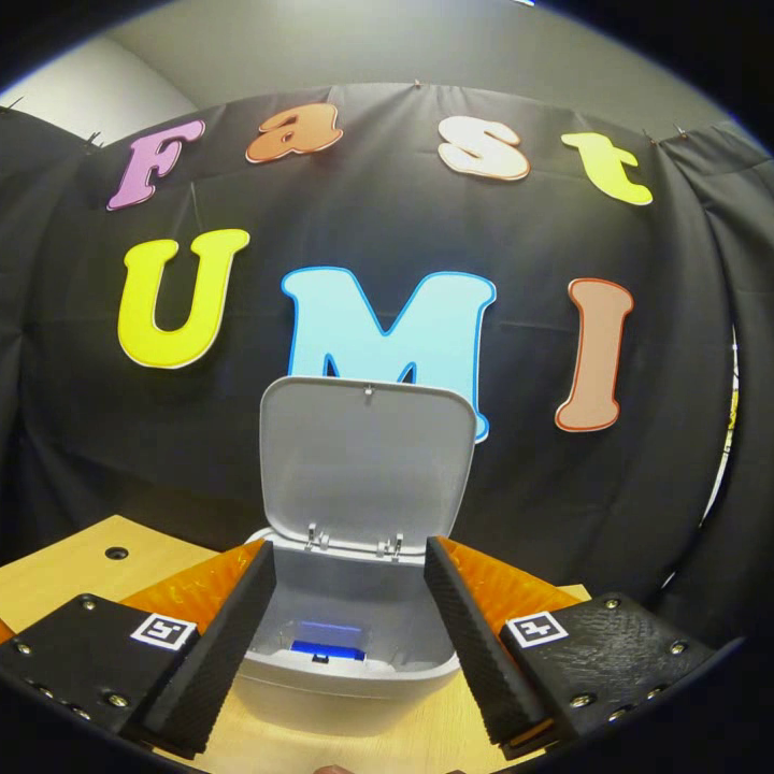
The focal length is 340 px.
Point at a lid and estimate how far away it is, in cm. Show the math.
Pixel: (368, 442)
Edge pixels: (261, 456), (467, 474)
Apparent size = √((467 - 261)² + (474 - 456)²) = 207 px
Actual size ≈ 19.2 cm
Depth = focal length · actual size / apparent size = 340 · 19.2 / 207 = 31.5 cm
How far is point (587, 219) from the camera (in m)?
0.44
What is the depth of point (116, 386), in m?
0.61
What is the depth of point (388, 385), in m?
0.28
